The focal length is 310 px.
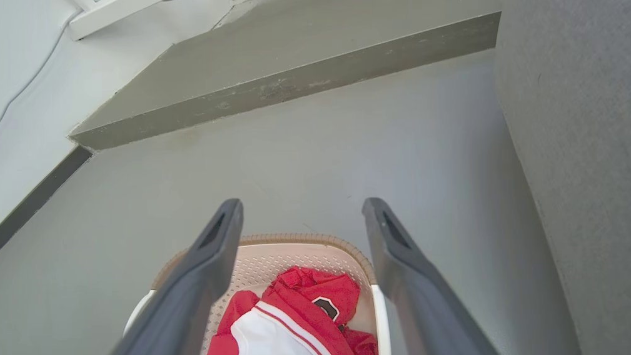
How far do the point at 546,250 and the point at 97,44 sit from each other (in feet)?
3.080

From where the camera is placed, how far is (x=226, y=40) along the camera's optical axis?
71.6cm

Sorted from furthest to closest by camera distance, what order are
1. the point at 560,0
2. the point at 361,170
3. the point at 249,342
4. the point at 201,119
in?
the point at 201,119 > the point at 361,170 > the point at 249,342 > the point at 560,0

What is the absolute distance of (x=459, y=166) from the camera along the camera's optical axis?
468 mm

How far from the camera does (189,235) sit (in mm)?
554

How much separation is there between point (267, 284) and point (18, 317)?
1.997 feet

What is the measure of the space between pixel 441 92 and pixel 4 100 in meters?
0.898

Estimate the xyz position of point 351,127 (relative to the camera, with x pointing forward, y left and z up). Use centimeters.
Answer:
(56.6, -6.6, 9.0)

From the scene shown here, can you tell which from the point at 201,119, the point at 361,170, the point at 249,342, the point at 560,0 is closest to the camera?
the point at 560,0

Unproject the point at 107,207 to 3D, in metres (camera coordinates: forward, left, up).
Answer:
(0.664, 0.478, -0.070)

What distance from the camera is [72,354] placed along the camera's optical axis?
0.500 meters

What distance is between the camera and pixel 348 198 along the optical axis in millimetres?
497

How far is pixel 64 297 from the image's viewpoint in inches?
22.55

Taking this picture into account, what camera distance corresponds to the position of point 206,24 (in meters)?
0.841

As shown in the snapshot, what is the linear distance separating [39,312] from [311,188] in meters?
0.627

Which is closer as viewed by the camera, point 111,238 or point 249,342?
point 249,342

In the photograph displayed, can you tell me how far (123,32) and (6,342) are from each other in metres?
0.738

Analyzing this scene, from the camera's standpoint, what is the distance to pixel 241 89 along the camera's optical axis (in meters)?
0.623

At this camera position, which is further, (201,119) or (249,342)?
(201,119)

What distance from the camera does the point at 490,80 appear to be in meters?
0.526

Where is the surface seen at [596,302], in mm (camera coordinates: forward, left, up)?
(221, -199, -88)

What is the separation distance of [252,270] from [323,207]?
0.512 feet

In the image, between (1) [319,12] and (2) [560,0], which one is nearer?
(2) [560,0]
